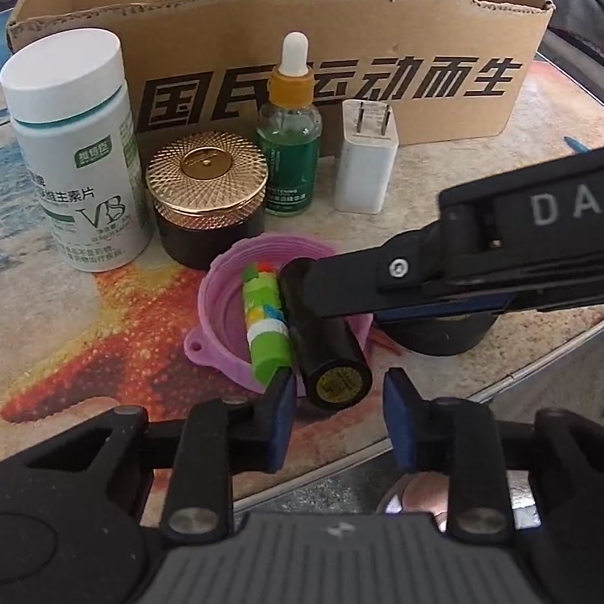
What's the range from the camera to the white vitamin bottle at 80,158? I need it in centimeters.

17.4 cm

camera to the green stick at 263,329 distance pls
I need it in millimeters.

170 mm

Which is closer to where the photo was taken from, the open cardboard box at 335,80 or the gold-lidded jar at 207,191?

the gold-lidded jar

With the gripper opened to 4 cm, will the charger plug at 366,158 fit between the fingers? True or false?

true

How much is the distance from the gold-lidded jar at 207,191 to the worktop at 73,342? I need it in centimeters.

9.4 cm

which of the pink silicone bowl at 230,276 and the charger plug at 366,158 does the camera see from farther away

the charger plug

